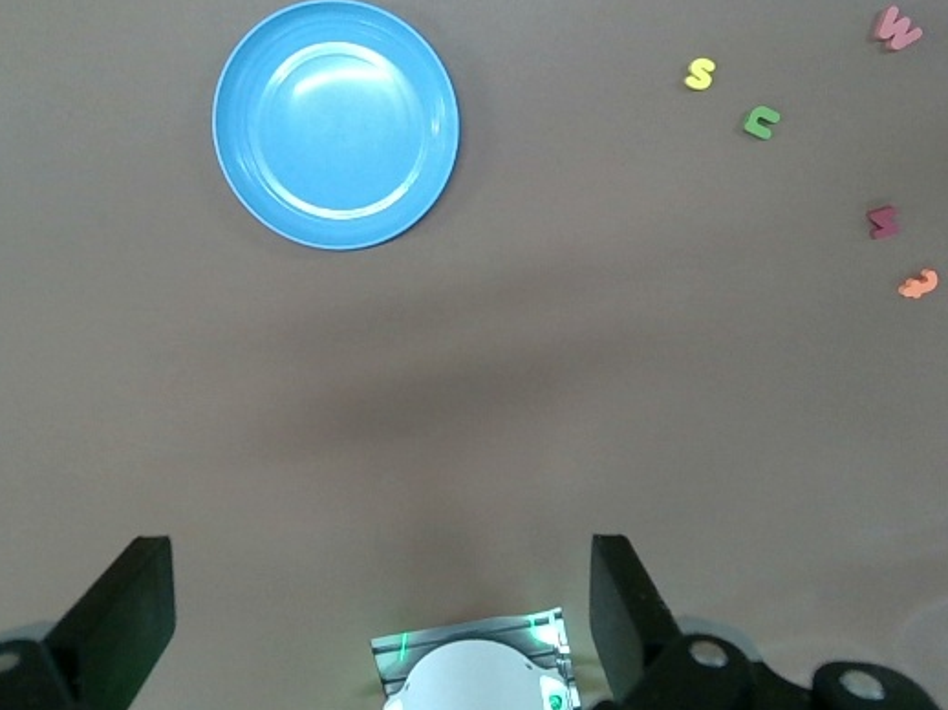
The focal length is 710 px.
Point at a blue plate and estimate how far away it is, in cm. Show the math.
Position in the image: (335, 114)
Edges: (335, 0), (335, 249)
Span in pixels = 249 - 0 = 249 px
True span ≈ 19.7 cm
Distance = focal length · true span / span in pixels = 710 · 19.7 / 249 = 56.2 cm
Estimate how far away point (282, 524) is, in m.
0.677
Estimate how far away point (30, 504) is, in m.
0.672
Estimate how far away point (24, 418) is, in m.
0.651
